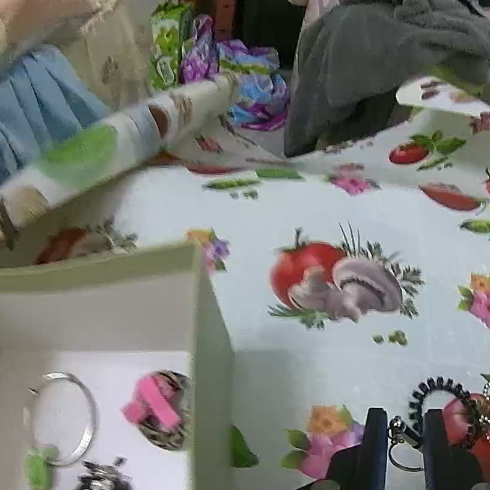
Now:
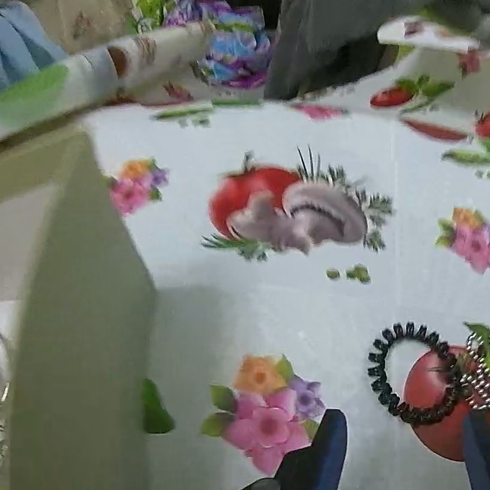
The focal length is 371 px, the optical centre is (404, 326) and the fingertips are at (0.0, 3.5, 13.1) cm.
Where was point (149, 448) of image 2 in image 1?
[237, 479]
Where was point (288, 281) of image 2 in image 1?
[342, 345]
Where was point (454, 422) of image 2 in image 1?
[475, 454]
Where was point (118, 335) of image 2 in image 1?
[220, 395]
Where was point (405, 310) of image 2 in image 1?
[436, 366]
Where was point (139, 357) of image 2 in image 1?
[226, 408]
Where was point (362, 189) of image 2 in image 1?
[396, 262]
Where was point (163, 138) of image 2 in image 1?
[217, 209]
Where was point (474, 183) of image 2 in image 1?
[487, 249]
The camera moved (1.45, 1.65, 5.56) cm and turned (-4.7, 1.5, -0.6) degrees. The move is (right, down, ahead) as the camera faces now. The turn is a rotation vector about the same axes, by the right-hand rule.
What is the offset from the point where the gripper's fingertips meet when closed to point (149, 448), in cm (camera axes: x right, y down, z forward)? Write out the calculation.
In image 1: (237, 479)
Lens distortion: too large to triangulate
Estimated depth ≈ 13.4 cm
Right of the camera ≈ -11.8 cm
Down from the camera ≈ 5.6 cm
From the fingertips = (right, down, depth) - fingertips = (-11.8, 5.6, 13.4) - (0.0, 3.5, 13.1) = (-11.8, 2.1, 0.3) cm
Is that point where the fingertips would close? no
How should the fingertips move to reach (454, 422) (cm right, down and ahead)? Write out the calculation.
In image 1: (475, 454)
Lens distortion: small
With the camera's turn undone = (475, 454) rotated by (4.7, -1.5, 0.6) degrees = (462, 421)
Parallax in x = 462 - 454 = 8 px, too small to triangulate
Estimated depth ≈ 19.3 cm
Right of the camera ≈ 2.7 cm
Down from the camera ≈ 5.2 cm
From the fingertips = (right, down, depth) - fingertips = (2.7, 5.2, 19.3) - (0.0, 3.5, 13.1) = (2.7, 1.7, 6.2) cm
Is that point where the fingertips would close? no
